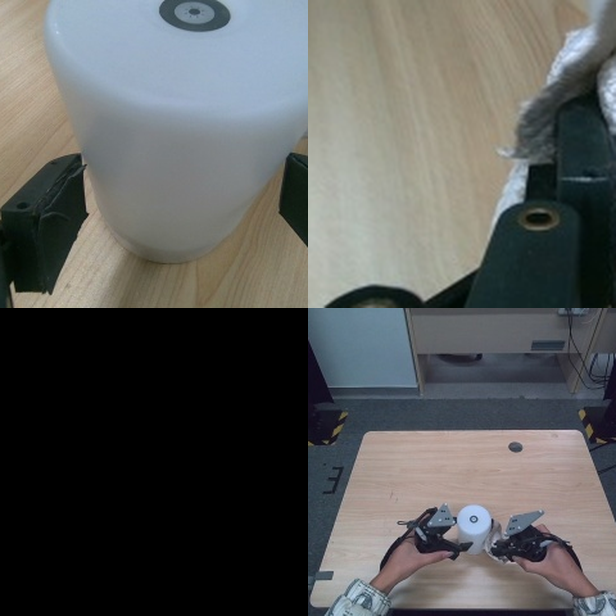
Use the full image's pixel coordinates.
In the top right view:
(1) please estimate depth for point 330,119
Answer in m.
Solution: 0.213
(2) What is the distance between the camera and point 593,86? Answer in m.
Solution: 0.100
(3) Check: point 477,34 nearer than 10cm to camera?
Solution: No.
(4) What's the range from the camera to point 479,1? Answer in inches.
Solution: 8.4
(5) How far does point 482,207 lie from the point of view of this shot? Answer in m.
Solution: 0.178
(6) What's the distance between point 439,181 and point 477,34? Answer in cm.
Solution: 6.2
